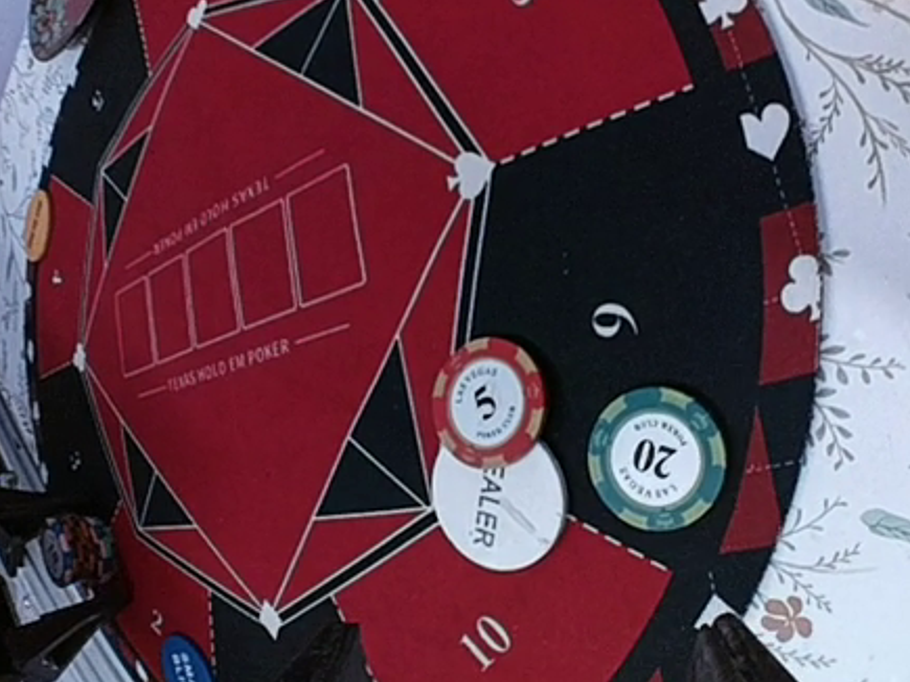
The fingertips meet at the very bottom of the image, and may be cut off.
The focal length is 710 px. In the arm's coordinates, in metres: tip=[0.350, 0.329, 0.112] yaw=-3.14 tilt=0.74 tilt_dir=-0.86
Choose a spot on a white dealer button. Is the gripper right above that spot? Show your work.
White dealer button: at (501, 509)
Going straight down, the gripper lands at: (719, 511)
Offset right in the picture ≈ -0.066 m
Offset up in the picture ≈ -0.003 m
Picture right, in the arm's axes = (cos(yaw), sin(yaw)) = (cos(-3.14), sin(-3.14)) = (-1.000, -0.002)
Picture up, in the arm's axes = (-sin(yaw), cos(yaw)) = (0.002, -1.000)
Move = offset right × picture right + offset up × picture up = -0.066 × (-1.000, -0.002) + (-0.003) × (0.002, -1.000) = (0.066, 0.003) m
Target = tip + move = (0.350, 0.329) + (0.066, 0.003) = (0.416, 0.332) m
Length of the move = √(0.066² + 0.003²) = 0.066 m
Lined up (within 0.02 m)? 0.066 ≥ 0.02, so no
